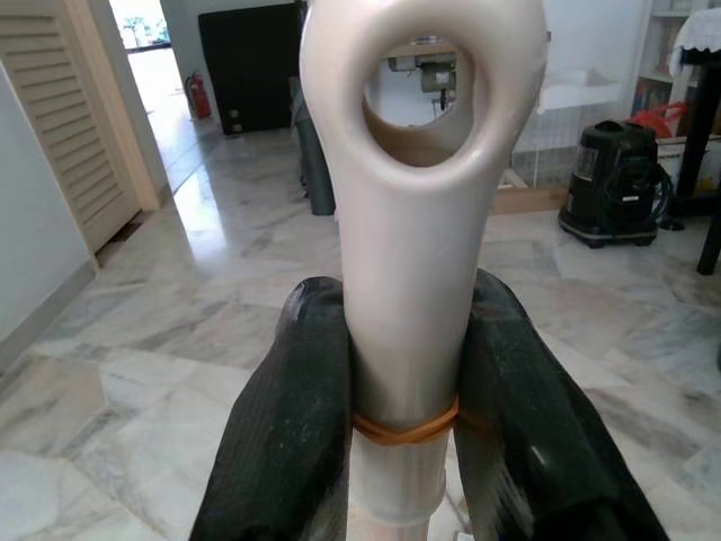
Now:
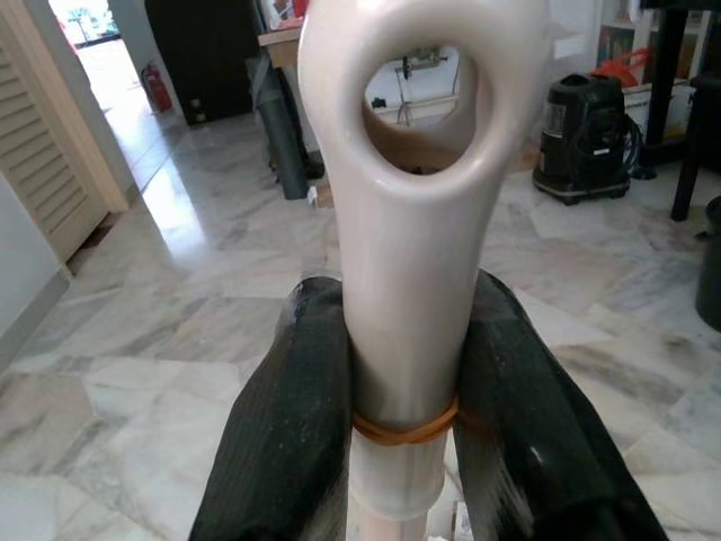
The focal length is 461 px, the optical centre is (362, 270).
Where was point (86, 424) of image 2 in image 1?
[97, 412]
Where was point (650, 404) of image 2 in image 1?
[663, 456]
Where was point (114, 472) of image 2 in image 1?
[119, 463]
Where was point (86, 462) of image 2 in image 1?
[93, 449]
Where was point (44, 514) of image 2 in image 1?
[48, 496]
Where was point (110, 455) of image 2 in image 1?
[118, 446]
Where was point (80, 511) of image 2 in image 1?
[83, 496]
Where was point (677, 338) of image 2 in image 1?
[696, 393]
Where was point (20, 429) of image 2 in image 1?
[34, 410]
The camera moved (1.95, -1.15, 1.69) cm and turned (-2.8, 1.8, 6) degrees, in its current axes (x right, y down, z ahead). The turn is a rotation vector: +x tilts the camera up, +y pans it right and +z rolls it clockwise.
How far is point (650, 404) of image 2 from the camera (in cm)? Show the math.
In image 1: (663, 456)
Lens distortion: small
Corrected for the turn = (663, 456) rotated by (2.8, -1.8, -6) degrees = (654, 397)
Disparity in y = 397 − 404 = -7 px, too small to triangulate
Depth by eye ≈ 95.4 cm
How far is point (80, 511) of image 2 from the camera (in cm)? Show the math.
In image 1: (83, 496)
Lens distortion: small
Corrected for the turn = (83, 496) rotated by (2.8, -1.8, -6) degrees = (94, 501)
Disparity in x = 94 − 80 = 14 px
Pixels from centre = 94 − 362 = -268 px
Depth = (focal length × move right − pixels from centre × move ahead) ÷ disparity = (461 × 1.95 − (-268) × 1.69) ÷ 14 = (898.95 − (-452.92)) ÷ 14 = 1351.87 ÷ 14 = 96.6 cm
